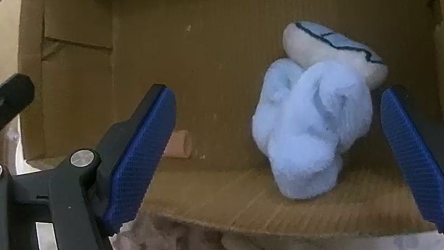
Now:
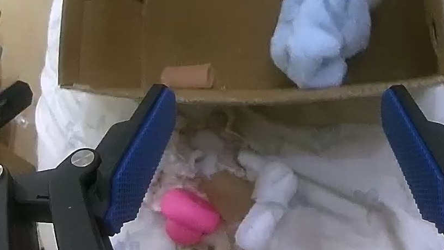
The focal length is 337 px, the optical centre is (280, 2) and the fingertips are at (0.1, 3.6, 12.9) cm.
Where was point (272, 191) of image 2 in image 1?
out of view
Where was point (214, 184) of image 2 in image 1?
out of view
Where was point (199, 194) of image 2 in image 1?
out of view
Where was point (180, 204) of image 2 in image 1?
out of view
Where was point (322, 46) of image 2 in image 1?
[311, 160]
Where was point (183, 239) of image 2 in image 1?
out of view
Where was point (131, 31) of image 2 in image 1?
[99, 88]
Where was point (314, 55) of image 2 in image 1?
[302, 171]
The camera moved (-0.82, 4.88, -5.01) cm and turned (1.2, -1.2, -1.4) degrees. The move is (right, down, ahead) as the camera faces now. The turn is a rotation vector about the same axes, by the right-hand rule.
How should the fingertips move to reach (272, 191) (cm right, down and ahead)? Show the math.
In image 1: out of view, so can't triangulate
Depth ~ 19.7 cm
Right of the camera ~ -0.6 cm
Down from the camera ~ 12.3 cm
Offset = (right, down, depth) - fingertips = (-0.6, 12.3, 19.7) - (0.1, 3.6, 12.9) = (-0.7, 8.7, 6.8) cm
Is that point where the fingertips would close? no
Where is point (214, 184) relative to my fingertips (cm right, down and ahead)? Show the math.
In image 1: out of view, so can't triangulate
Depth ~ 22.7 cm
Right of the camera ~ -5.1 cm
Down from the camera ~ 13.8 cm
Offset = (right, down, depth) - fingertips = (-5.1, 13.8, 22.7) - (0.1, 3.6, 12.9) = (-5.2, 10.2, 9.8) cm
Is that point where the fingertips would close? no
